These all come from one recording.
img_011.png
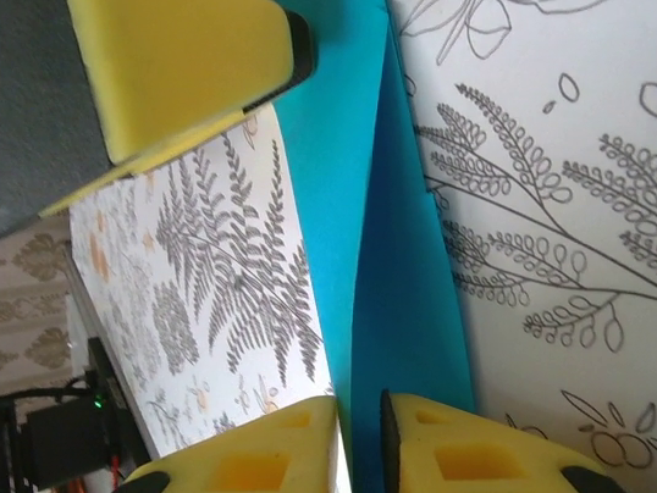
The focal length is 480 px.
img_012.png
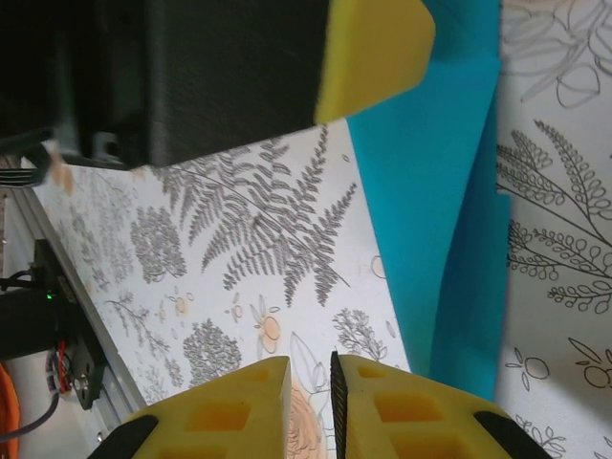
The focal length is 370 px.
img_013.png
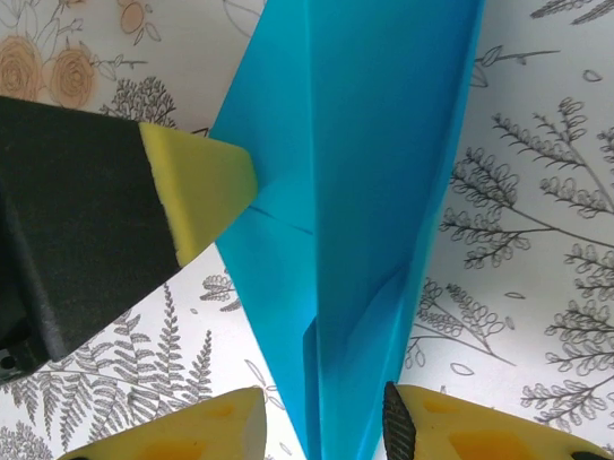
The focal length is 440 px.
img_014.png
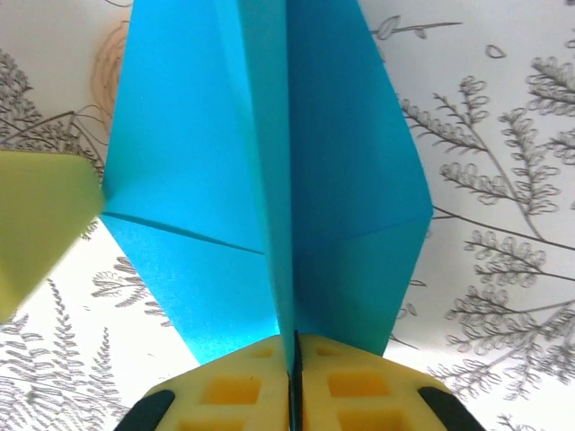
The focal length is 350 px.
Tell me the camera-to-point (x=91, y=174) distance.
9.7 cm.
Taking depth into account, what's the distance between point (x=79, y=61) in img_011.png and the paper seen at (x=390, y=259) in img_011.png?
6.4 cm.
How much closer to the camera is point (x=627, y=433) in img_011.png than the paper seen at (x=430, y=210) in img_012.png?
4.6 cm.
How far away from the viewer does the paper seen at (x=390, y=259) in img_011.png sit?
9.6 cm.
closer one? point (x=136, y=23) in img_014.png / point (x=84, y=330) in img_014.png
Point (x=136, y=23) in img_014.png.
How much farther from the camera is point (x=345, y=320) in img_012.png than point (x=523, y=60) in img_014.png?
6.1 cm.
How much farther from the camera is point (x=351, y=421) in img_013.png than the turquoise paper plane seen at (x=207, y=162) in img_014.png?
3.9 cm.
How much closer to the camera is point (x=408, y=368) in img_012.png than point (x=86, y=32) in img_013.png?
6.8 cm.
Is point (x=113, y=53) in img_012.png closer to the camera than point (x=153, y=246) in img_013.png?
Yes.
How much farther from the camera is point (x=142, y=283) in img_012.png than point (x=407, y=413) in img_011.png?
18.0 cm.
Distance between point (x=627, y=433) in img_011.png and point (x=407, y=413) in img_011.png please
3.3 cm.
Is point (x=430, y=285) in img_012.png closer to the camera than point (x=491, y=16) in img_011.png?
No.
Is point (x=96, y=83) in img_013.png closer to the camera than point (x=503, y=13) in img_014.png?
No.
